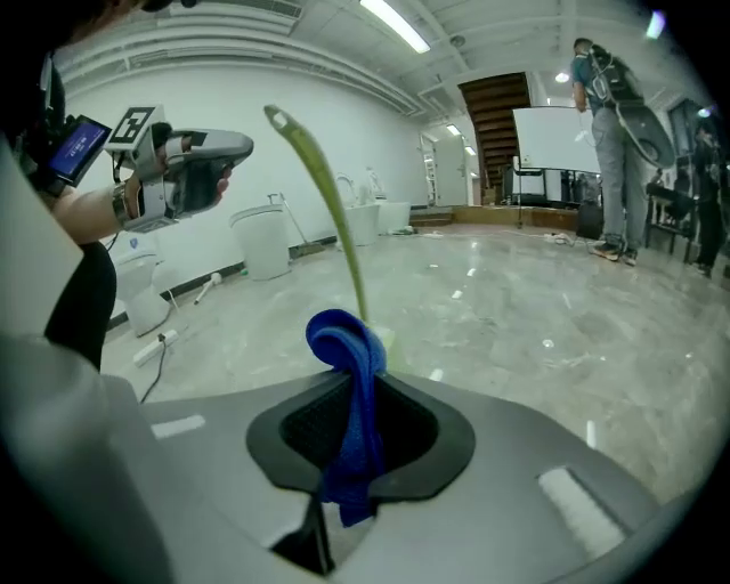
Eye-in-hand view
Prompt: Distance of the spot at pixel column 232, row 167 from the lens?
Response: The z-distance from the camera to the spot at pixel column 232, row 167 is 0.5 ft.

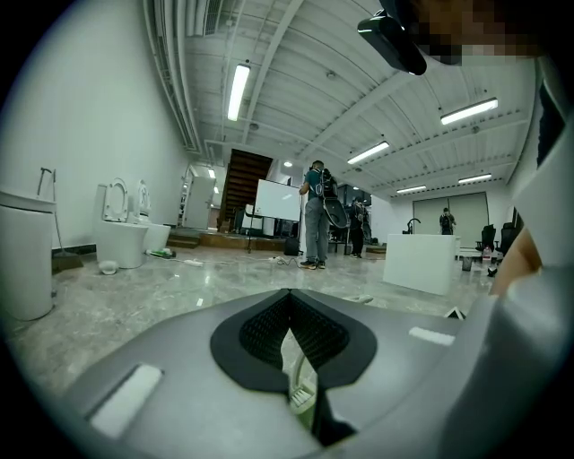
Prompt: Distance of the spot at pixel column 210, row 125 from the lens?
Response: The z-distance from the camera to the spot at pixel column 210, row 125 is 8.0 ft.

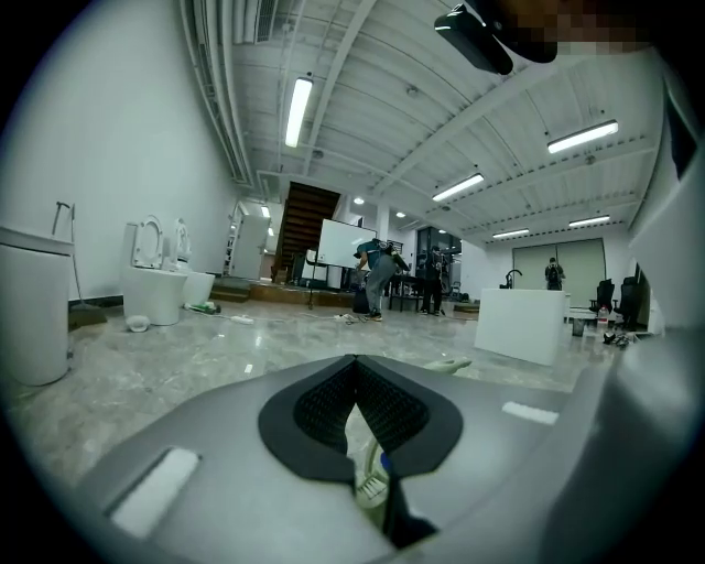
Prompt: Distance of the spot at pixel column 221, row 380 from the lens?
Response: The z-distance from the camera to the spot at pixel column 221, row 380 is 1.7 ft.

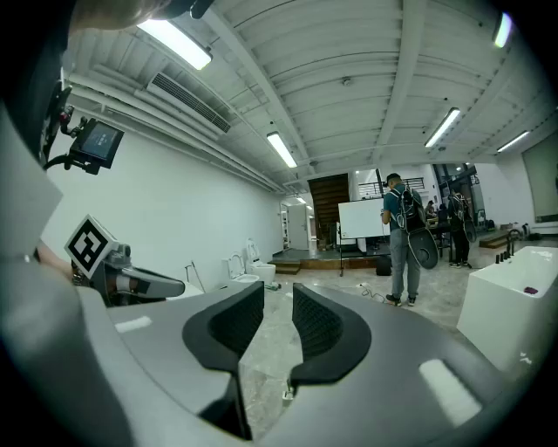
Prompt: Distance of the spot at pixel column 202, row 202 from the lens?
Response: The z-distance from the camera to the spot at pixel column 202, row 202 is 6.8 ft.

